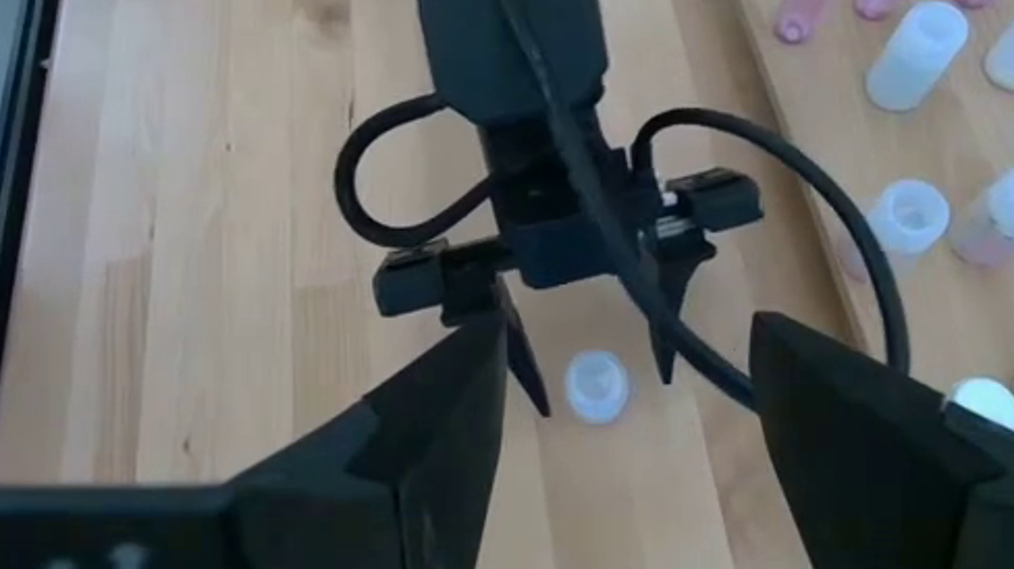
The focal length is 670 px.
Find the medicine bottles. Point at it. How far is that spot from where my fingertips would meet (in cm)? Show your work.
Where the fingertips would meet: pixel (629, 333), depth ≈ 10.9 cm
Medicine bottles: pixel (942, 50), depth ≈ 34.6 cm
Forward = object depth − fingertip depth = 34.6 − 10.9 = 23.7 cm
Right of the fingertips ≈ 18.6 cm
Down from the fingertips ≈ -10.5 cm
Distance = √(forward² + right² + down²) = √(23.7² + 18.6² + (-10.5)²) = 31.9 cm
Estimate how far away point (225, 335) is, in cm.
42.2
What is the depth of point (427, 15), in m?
0.217
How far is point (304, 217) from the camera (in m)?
0.450
